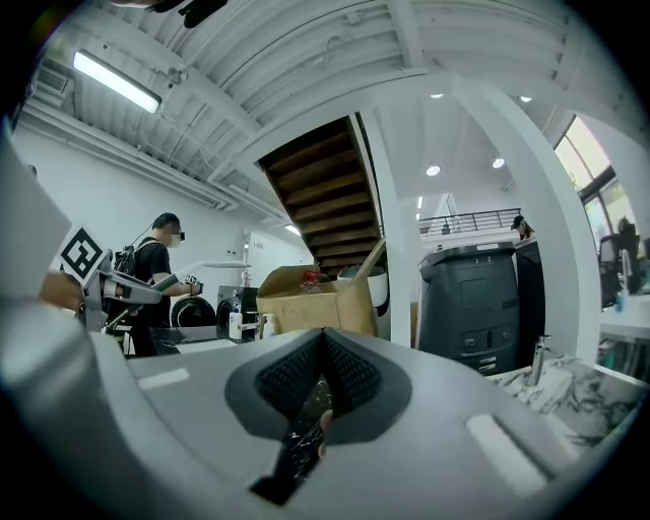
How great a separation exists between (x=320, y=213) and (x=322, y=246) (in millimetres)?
678

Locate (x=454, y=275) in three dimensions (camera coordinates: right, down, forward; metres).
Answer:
(0.647, 0.104, 0.639)

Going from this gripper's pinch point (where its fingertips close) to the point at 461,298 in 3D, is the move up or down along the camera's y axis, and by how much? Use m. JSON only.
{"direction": "down", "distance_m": 0.158}

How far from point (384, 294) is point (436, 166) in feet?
13.48

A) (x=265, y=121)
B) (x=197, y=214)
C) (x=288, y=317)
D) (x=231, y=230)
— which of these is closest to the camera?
(x=288, y=317)

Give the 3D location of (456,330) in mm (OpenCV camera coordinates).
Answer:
(638, 369, 572)

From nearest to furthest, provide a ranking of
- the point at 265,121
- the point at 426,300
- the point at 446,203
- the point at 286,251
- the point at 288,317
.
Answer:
the point at 288,317, the point at 426,300, the point at 265,121, the point at 286,251, the point at 446,203

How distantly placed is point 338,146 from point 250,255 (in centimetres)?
250.0

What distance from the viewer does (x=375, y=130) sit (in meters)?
0.94

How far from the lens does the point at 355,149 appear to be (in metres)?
1.44

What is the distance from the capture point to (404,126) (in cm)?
224.0

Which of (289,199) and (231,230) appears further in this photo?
(231,230)

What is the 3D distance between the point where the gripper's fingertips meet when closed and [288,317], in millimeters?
613

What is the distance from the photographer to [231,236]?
8.737ft

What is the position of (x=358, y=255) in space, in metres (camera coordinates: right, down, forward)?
(0.556, 0.003, 2.623)

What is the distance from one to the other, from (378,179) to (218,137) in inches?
78.90

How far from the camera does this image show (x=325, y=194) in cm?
194.2

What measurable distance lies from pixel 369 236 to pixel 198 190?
2632mm

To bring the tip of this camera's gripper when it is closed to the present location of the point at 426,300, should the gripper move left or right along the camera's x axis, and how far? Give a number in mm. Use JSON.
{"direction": "right", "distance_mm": 605}

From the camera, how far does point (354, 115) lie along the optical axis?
3.672 ft

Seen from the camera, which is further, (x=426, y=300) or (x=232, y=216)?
(x=232, y=216)

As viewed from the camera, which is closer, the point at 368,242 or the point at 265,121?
the point at 265,121

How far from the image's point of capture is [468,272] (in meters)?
0.60

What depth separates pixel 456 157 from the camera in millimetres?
2813

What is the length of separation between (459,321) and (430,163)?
426.1cm

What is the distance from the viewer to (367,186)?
1.69 metres

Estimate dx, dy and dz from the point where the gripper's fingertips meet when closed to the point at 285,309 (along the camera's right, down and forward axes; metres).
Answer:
(-0.174, 0.192, 0.557)
